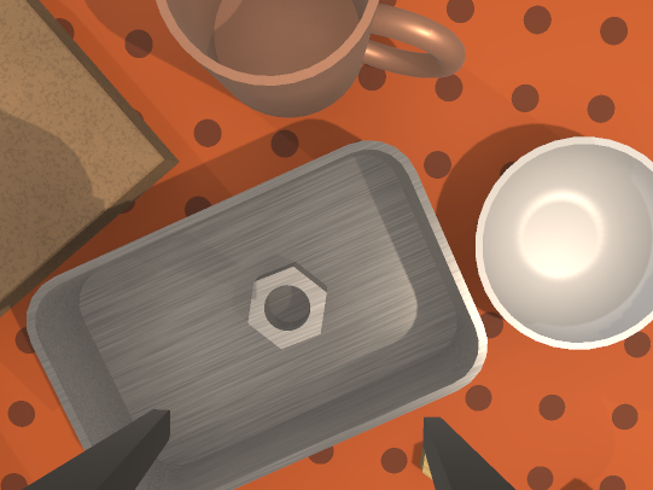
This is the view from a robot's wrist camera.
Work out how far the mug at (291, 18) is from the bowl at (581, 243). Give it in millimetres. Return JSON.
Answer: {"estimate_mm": 168}
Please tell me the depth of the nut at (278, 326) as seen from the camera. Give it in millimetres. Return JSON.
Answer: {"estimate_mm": 265}
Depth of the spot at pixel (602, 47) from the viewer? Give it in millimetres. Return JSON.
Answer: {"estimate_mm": 267}
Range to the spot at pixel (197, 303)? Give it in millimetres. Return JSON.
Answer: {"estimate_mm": 278}
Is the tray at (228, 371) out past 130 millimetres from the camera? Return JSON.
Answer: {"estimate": true}
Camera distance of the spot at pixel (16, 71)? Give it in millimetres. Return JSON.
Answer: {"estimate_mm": 245}
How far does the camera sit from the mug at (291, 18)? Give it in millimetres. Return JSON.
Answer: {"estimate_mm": 264}
